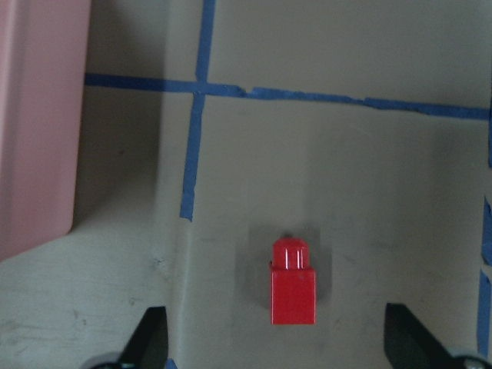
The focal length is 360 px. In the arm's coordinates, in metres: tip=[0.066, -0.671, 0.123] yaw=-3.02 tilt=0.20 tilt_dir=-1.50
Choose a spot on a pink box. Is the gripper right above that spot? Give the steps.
Pink box: pixel (43, 32)
Spot straight below the gripper: (262, 271)
Error right in the image ≈ -0.132 m
Error up in the image ≈ 0.156 m
Image right, in the arm's axes = (cos(yaw), sin(yaw)) = (cos(-3.02), sin(-3.02)) = (-0.993, -0.121)
Image up, in the arm's axes = (-sin(yaw), cos(yaw)) = (0.121, -0.993)
Move = error right × image right + error up × image up = -0.132 × (-0.993, -0.121) + 0.156 × (0.121, -0.993) = (0.150, -0.139) m
Goal = tip + move = (0.066, -0.671) + (0.150, -0.139) = (0.216, -0.810) m
Length of the move = √(0.150² + (-0.139)²) = 0.205 m
Lined up (within 0.02 m)? 0.205 ≥ 0.02, so no
